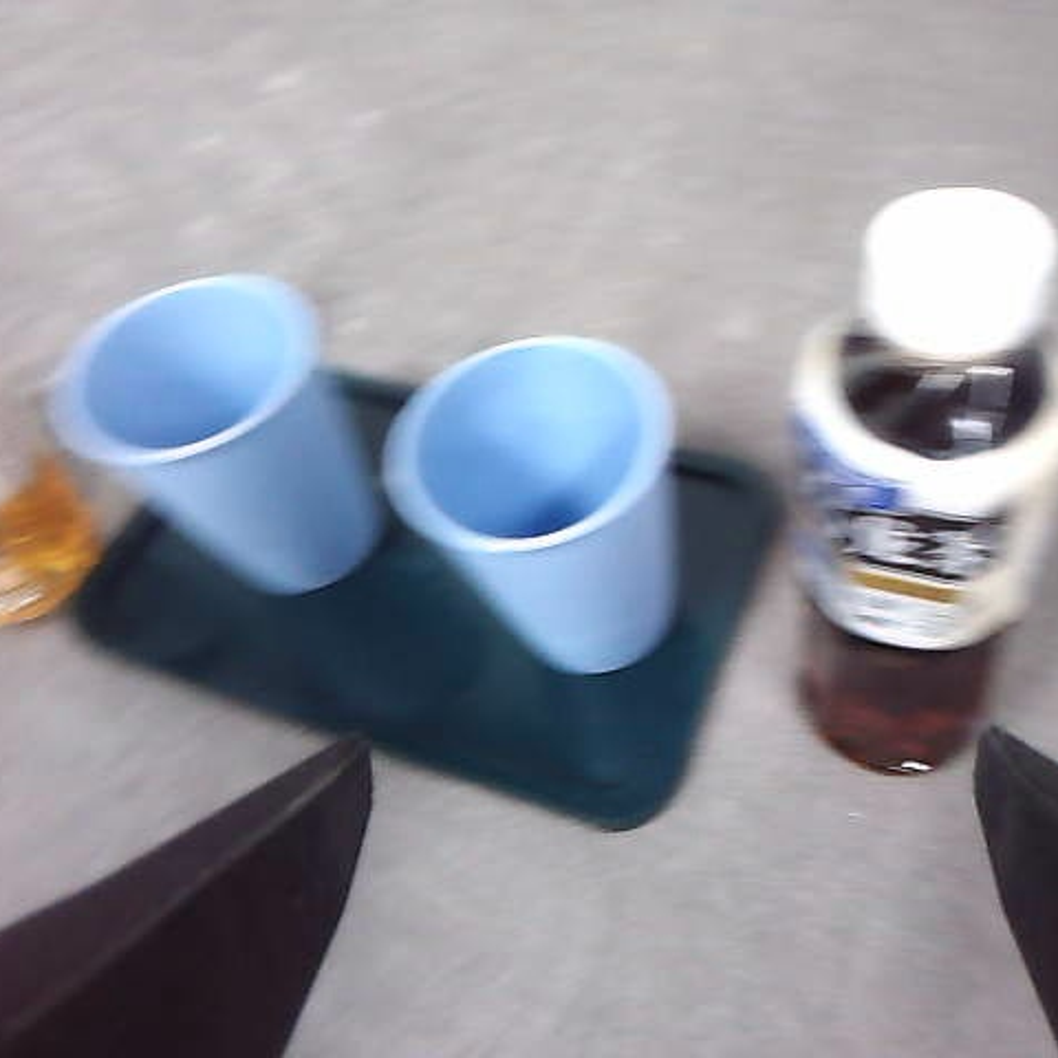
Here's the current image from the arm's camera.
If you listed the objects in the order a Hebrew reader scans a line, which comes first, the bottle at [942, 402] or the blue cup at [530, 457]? the bottle
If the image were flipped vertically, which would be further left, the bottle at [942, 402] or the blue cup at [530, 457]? the blue cup
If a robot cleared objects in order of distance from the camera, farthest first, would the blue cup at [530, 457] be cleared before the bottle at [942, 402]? yes
